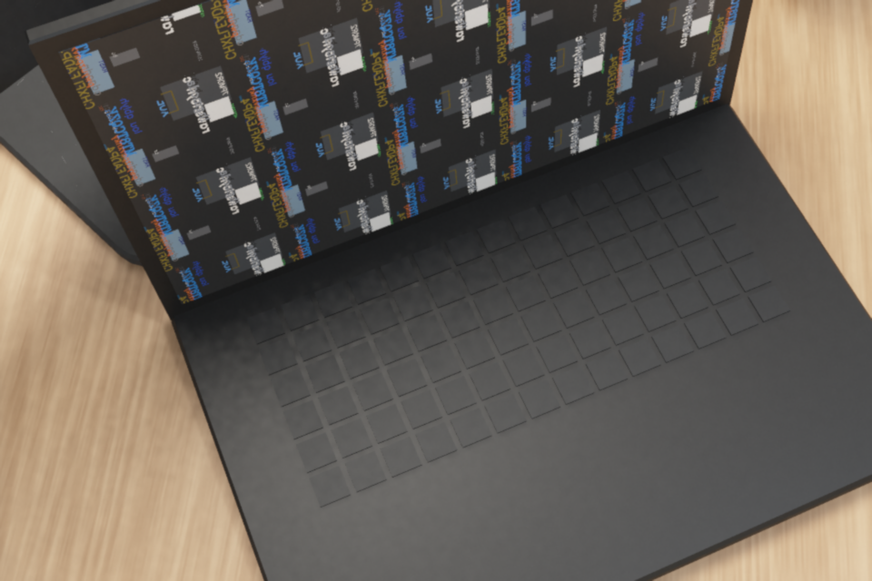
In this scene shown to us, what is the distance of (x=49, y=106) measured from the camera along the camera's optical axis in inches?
26.93

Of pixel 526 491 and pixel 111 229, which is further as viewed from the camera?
pixel 111 229

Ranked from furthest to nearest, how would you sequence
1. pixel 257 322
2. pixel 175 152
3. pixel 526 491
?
pixel 257 322 > pixel 526 491 > pixel 175 152

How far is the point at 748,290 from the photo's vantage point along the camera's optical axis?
616 millimetres

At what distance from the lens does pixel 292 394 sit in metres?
0.597

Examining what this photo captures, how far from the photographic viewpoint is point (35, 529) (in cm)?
58.2

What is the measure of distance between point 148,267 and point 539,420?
0.209 m

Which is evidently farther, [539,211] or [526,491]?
[539,211]

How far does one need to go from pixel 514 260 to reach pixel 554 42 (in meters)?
0.122

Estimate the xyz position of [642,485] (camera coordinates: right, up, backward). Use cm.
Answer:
(10.1, -9.5, -57.2)

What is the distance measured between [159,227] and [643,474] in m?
0.264

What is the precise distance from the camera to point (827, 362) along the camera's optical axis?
0.597 metres

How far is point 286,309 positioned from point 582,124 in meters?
0.187

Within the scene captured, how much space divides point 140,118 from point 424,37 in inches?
5.16

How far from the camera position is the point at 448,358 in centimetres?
60.3

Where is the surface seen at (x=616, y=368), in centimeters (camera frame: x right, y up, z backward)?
(9.2, -4.0, -59.8)

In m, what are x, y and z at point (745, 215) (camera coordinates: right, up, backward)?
(0.169, 0.041, -0.637)

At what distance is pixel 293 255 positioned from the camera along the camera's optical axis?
0.618m

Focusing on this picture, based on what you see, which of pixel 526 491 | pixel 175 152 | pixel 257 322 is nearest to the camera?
pixel 175 152

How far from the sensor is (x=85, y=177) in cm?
66.2

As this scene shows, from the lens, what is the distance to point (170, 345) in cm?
62.5

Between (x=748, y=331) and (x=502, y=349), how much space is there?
12.8 centimetres
